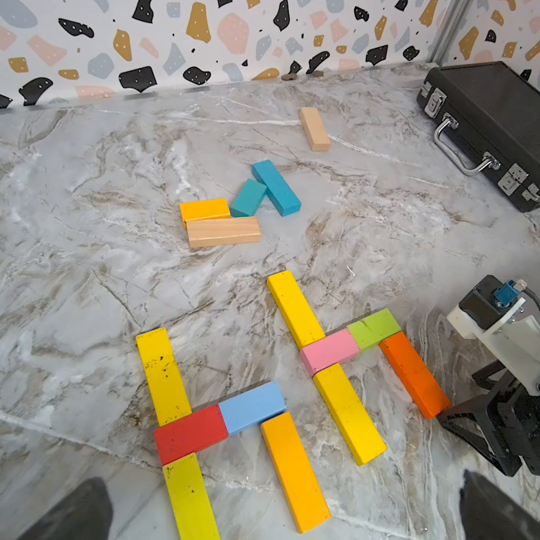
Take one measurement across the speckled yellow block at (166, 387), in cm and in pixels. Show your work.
Actual size ≈ 8.6 cm
Edge pixels: (149, 332), (176, 420)
Size in pixels = √((176 - 149)² + (420 - 332)²) = 92 px
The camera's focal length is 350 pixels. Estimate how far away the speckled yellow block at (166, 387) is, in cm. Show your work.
Depth = focal length · actual size / size in pixels = 350 · 8.6 / 92 = 32.7 cm
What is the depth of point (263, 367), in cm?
37.2
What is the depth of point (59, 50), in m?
0.505
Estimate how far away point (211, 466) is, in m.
0.318
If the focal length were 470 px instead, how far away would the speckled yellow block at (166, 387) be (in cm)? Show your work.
Depth = focal length · actual size / size in pixels = 470 · 8.6 / 92 = 43.9 cm
